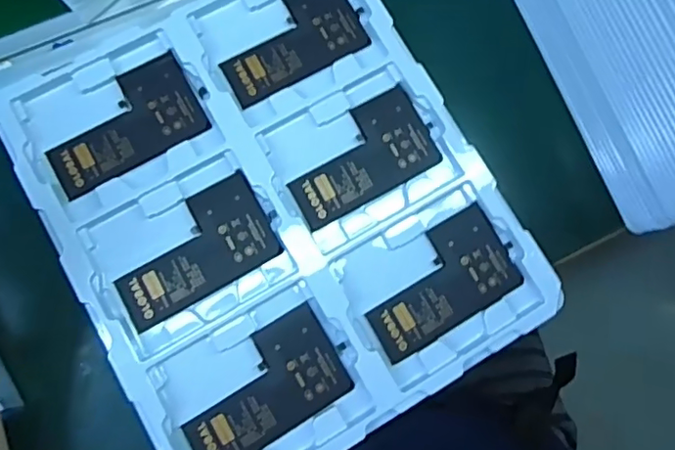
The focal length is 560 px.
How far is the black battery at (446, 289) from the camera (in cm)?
38.9
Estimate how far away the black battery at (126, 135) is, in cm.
39.4
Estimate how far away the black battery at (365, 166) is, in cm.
40.4
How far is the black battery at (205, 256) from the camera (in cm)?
38.2
